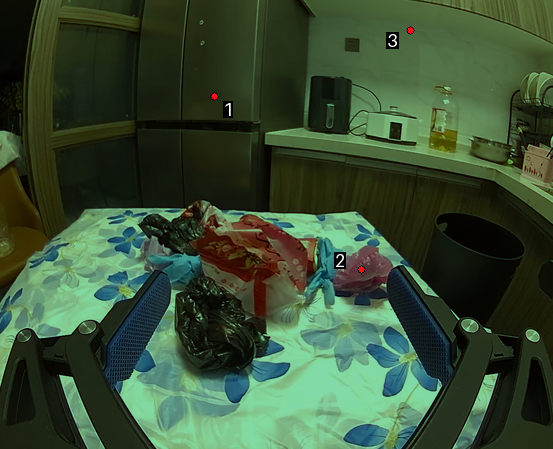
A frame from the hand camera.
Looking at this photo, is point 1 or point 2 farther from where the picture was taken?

Point 1.

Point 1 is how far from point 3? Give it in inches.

Roughly 47.1in.

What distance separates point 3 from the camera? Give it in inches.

Roughly 42.1in.

